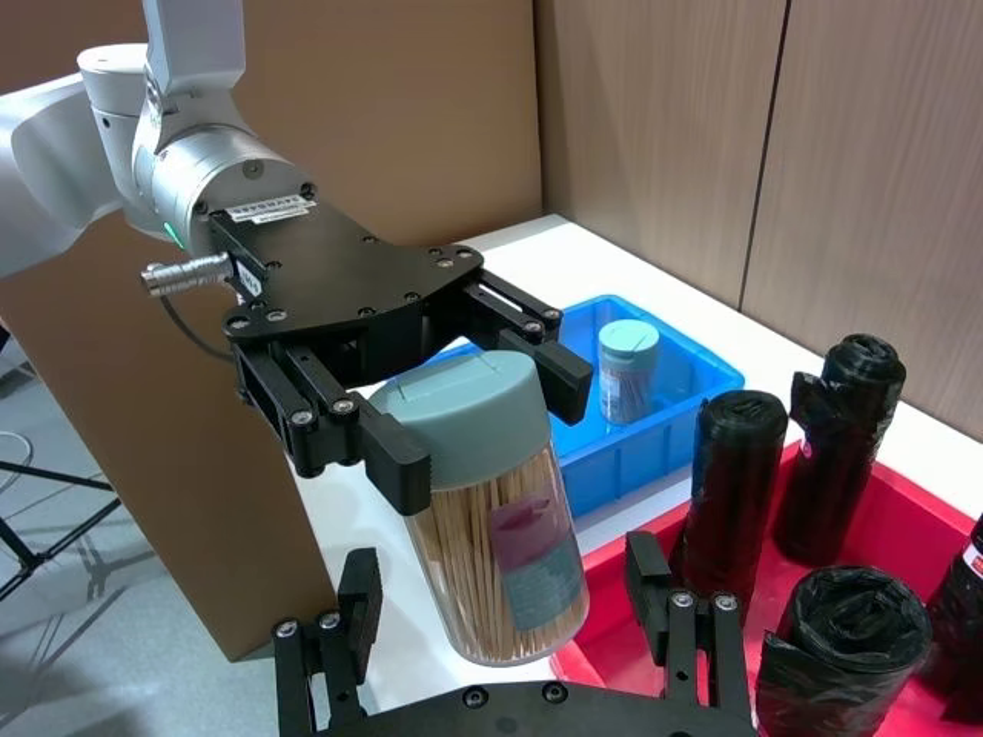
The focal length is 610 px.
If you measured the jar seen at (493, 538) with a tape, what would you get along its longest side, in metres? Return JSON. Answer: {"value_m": 0.088}
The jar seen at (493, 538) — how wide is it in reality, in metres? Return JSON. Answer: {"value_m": 0.045}
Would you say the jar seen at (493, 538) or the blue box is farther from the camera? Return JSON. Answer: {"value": "blue box"}
